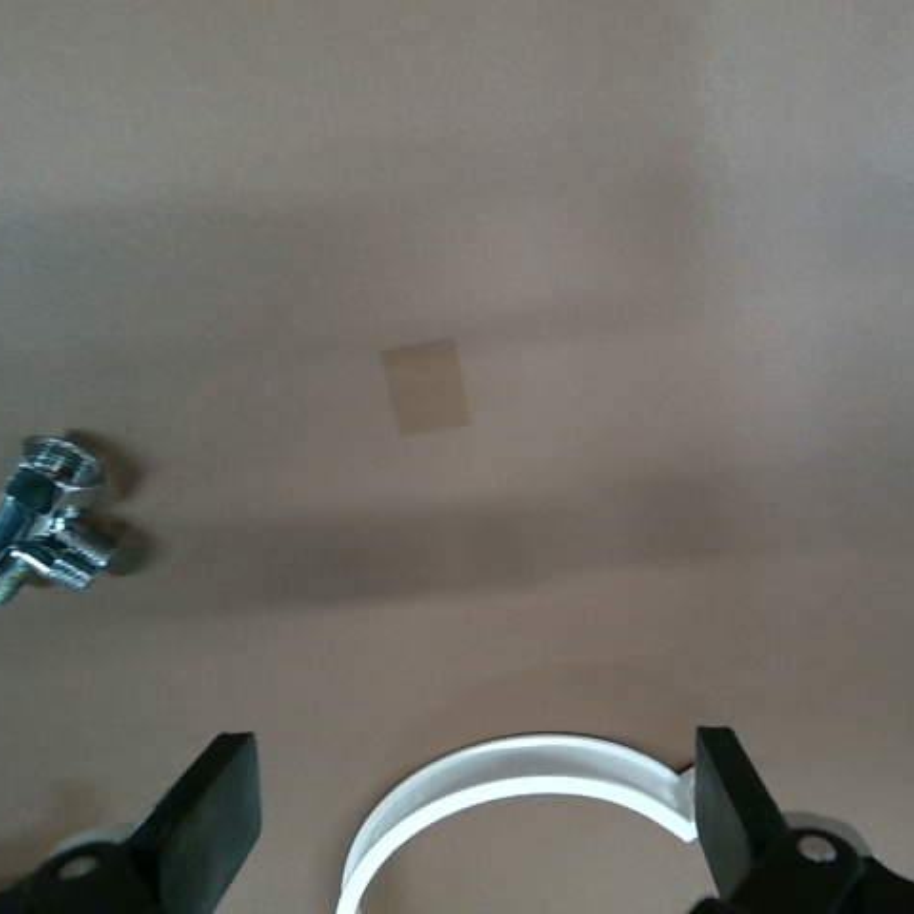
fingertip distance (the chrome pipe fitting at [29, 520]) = 6 in.
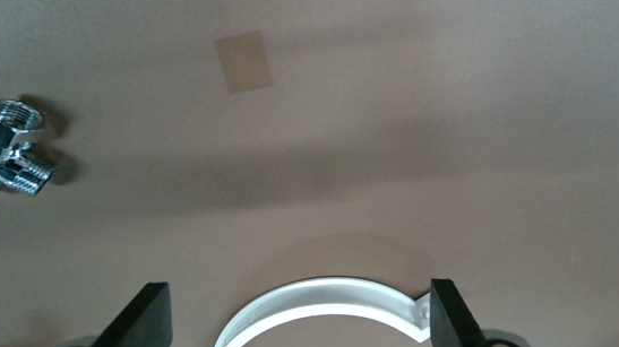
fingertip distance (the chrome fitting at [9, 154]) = 7 in.
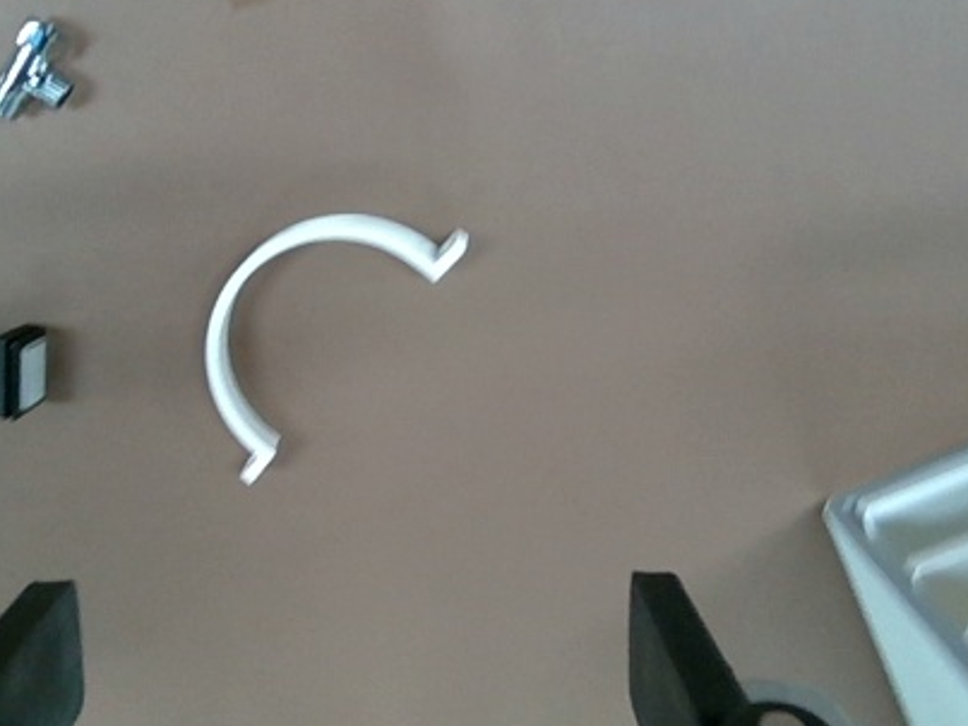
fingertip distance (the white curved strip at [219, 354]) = 16 in.
